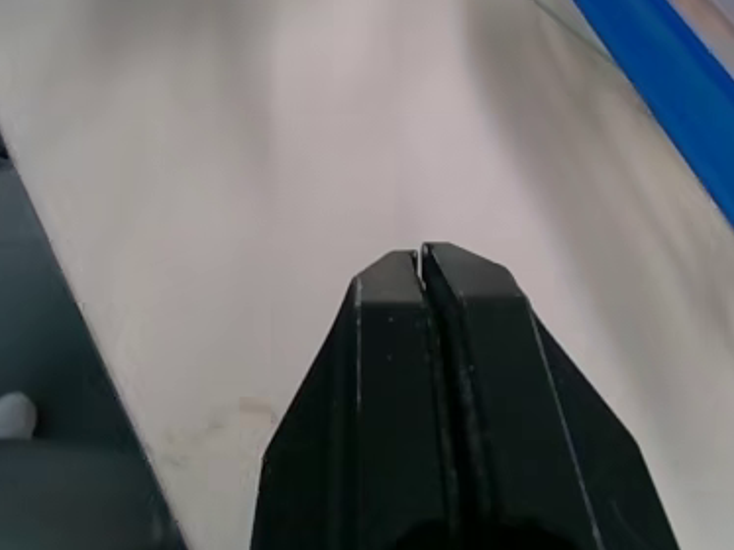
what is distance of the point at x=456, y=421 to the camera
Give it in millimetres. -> 66
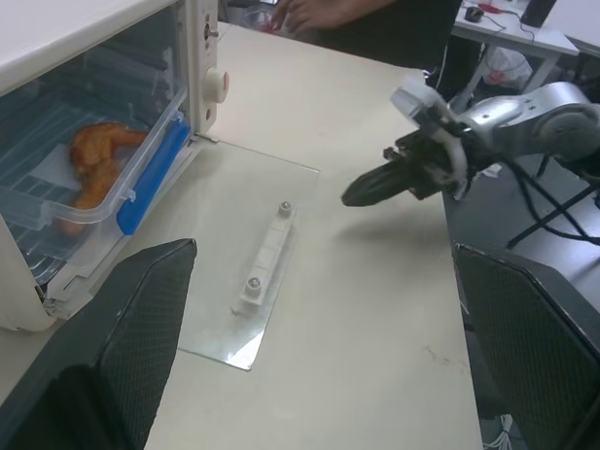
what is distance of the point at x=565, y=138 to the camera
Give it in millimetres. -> 345
